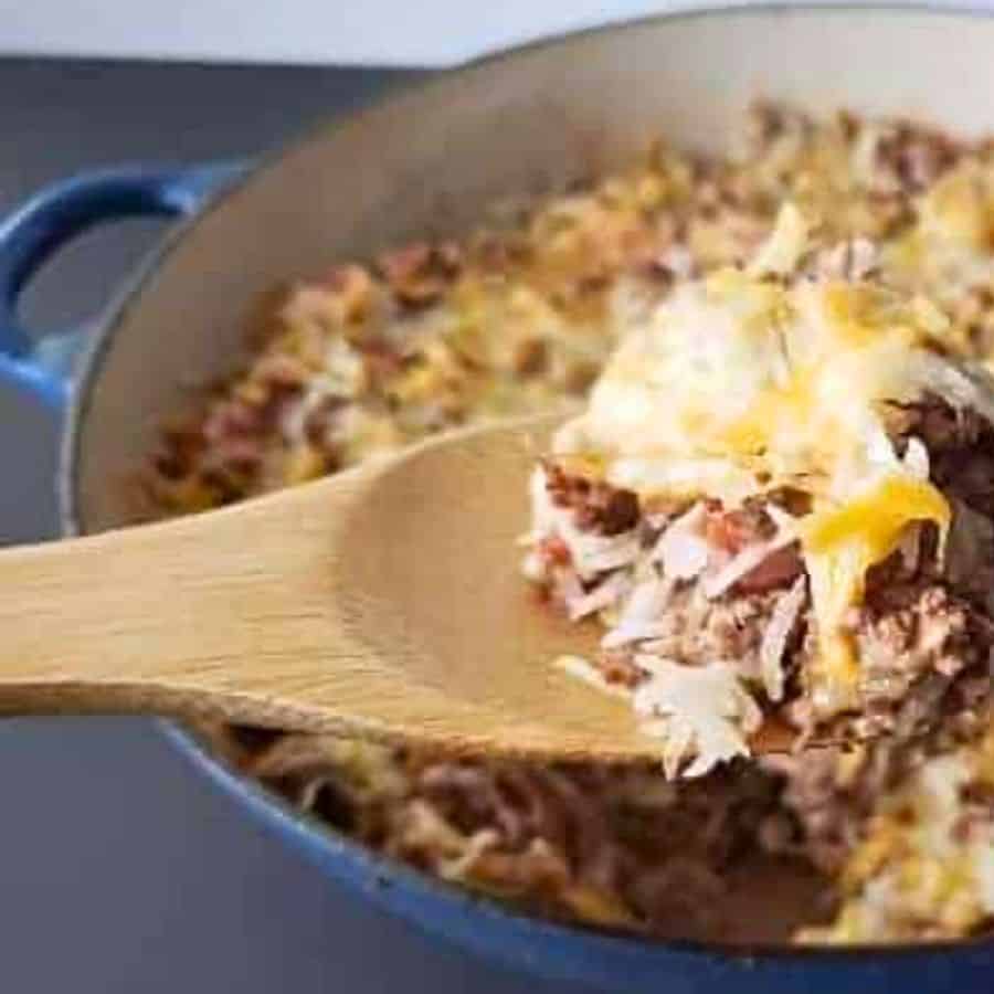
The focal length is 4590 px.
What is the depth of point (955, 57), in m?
0.860
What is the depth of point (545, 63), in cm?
84.7
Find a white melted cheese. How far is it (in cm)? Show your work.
Location: (786, 416)
Edges: (642, 331), (950, 519)
Size in pixels = √((950 - 642)² + (519 - 331)²) = 361 px
True size ≈ 5.2 cm
Depth = focal length × true size / size in pixels = 4590 × 5.2 / 361 = 66.1 cm
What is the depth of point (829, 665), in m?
0.646
